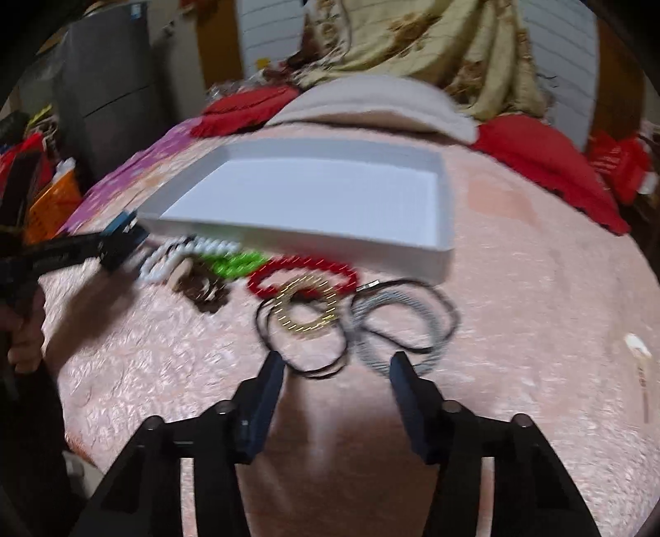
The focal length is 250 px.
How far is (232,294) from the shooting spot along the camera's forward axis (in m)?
0.181

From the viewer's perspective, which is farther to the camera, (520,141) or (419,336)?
(520,141)

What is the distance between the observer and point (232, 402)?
0.080 metres

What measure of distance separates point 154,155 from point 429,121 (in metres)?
0.735

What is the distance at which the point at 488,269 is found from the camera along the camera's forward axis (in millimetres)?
184

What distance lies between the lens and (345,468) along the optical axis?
10.5 cm

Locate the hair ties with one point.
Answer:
[396, 326]

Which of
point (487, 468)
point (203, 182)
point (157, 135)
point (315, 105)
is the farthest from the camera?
point (157, 135)

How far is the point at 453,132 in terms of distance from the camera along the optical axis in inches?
13.14

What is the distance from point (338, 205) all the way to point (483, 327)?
0.576 feet

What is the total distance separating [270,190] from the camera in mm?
276

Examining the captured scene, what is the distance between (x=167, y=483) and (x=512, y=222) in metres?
0.332

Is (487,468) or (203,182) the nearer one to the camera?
(487,468)

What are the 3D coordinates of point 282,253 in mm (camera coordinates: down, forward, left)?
(-31, 196, 39)

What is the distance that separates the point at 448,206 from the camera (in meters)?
0.195

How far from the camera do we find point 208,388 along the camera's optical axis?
0.134 metres

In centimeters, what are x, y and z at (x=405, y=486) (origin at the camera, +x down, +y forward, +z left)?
(9.6, 9.6, -3.6)

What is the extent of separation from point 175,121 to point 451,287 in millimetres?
2072
